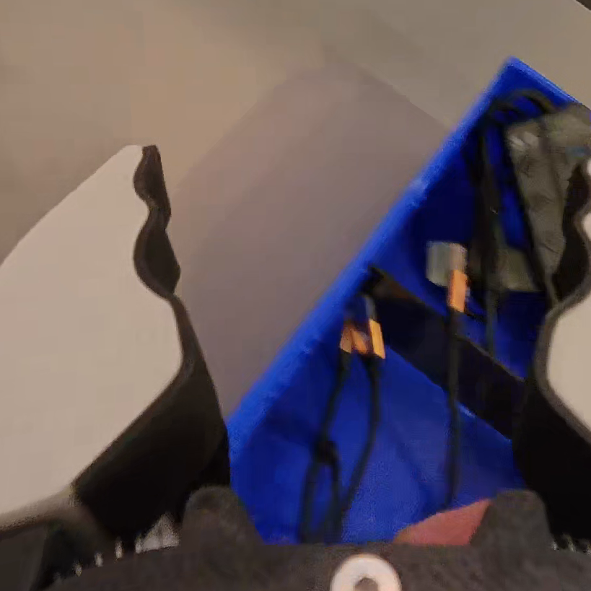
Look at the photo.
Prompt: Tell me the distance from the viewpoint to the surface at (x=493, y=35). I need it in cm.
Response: 42.5 cm.

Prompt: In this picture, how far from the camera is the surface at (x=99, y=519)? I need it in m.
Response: 0.070 m.

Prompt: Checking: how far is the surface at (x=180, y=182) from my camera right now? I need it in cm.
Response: 35.4 cm.

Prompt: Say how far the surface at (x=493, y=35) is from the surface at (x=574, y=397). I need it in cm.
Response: 43.7 cm.

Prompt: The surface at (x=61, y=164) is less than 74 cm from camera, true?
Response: Yep.

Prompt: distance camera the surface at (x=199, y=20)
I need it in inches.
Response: 15.1 in.

